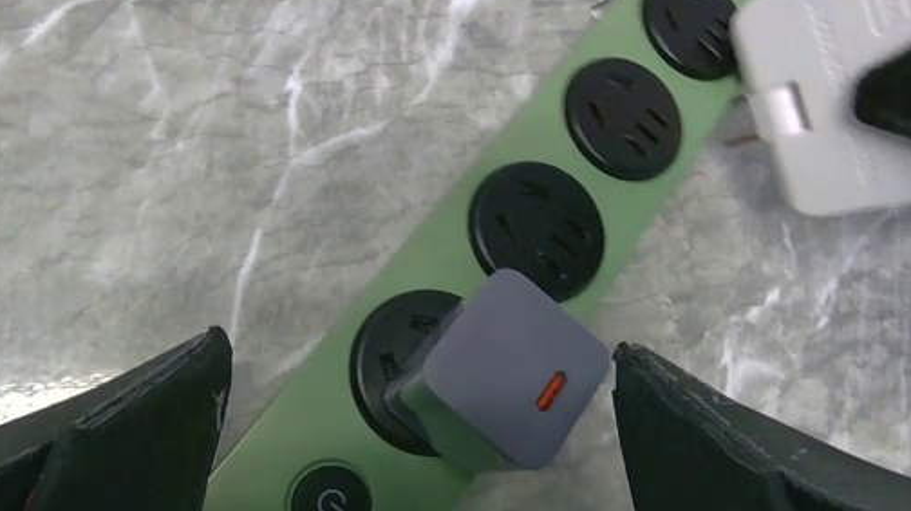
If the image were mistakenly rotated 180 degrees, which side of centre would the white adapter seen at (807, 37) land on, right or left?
left

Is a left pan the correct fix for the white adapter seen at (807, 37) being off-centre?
no

